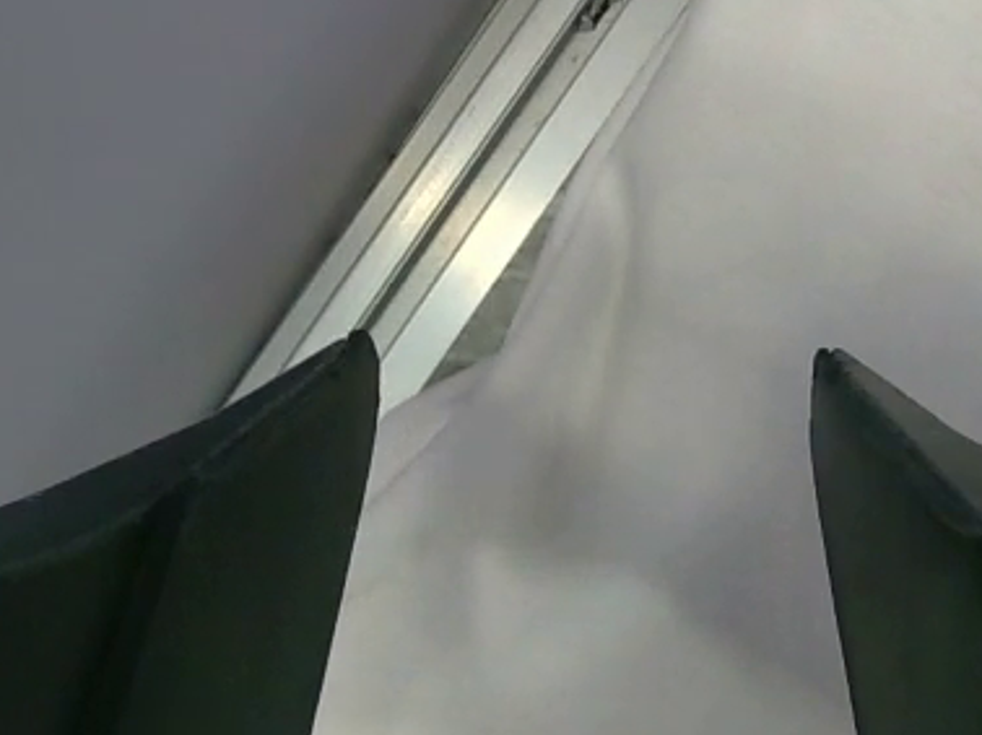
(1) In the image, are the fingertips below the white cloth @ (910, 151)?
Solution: yes
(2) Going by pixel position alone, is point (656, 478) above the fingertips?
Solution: no
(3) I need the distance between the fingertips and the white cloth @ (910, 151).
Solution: 98 millimetres
